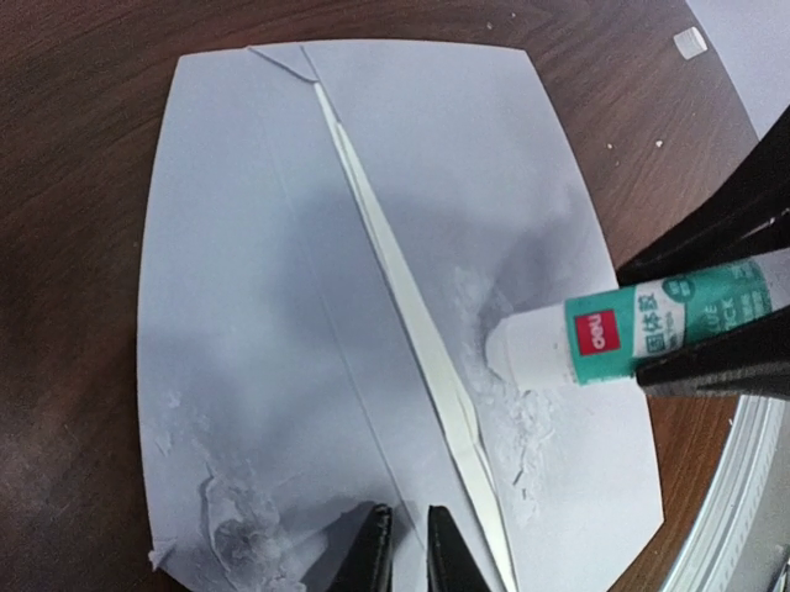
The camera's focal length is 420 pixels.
Q: Panning a tight window horizontally from the thin brighter white strip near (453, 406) toward the envelope: is that a pan to the left or right?
A: left
Q: From the camera's view, which of the two is not the rightmost: the envelope or the thin brighter white strip?
A: the envelope
